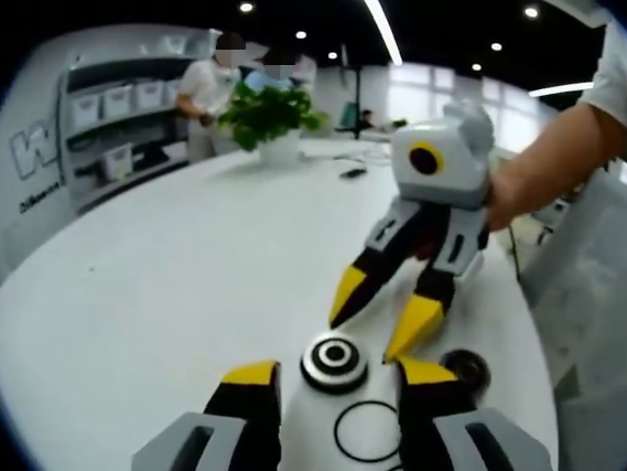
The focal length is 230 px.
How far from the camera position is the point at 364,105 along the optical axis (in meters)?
4.267

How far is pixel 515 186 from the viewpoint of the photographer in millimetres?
173

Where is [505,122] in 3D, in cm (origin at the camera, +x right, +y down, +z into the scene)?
(365.4, -234.0, 304.1)

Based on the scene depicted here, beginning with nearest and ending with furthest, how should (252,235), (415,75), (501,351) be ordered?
(501,351) → (252,235) → (415,75)

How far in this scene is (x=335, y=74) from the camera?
4010mm

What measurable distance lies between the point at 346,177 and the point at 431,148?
0.455m

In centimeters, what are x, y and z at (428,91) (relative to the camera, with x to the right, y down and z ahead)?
(217.6, -294.5, 361.0)

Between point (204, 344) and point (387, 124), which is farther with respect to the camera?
point (387, 124)

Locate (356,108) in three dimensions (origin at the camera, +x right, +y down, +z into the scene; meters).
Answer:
(0.338, -1.079, 1.752)

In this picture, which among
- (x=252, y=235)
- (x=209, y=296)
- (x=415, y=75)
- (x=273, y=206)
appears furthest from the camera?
(x=415, y=75)

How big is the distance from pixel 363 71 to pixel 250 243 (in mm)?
5233

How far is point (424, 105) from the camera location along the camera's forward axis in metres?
3.749

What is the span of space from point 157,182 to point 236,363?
3.035ft

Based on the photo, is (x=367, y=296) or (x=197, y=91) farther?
(x=197, y=91)

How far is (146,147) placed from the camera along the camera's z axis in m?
1.775

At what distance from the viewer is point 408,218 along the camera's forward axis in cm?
18.7

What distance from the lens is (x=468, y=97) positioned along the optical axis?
3.261 m

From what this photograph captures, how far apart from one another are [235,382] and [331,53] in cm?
550.4

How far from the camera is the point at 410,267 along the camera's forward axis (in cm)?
24.7

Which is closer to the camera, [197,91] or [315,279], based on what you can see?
[315,279]

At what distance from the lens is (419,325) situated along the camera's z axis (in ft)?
0.397

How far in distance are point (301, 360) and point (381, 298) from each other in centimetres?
9.9

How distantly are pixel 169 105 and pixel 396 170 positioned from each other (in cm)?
226.7
